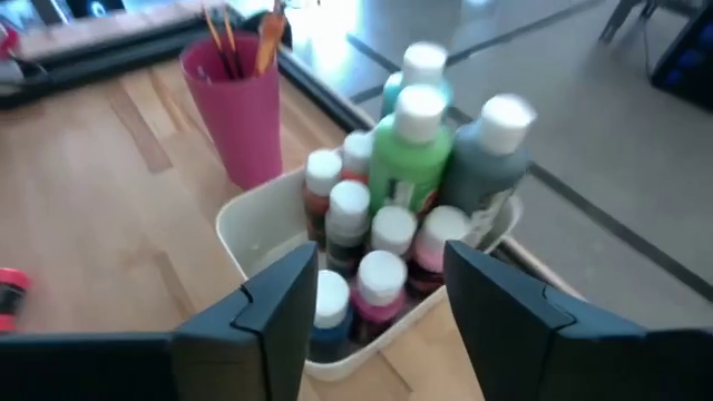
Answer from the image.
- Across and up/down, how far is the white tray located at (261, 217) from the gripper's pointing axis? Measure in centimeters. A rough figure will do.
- 9 cm left, 6 cm down
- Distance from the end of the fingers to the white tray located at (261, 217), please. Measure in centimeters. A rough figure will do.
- Around 20 cm
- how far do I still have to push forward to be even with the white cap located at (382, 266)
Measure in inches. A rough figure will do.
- Around 3 in
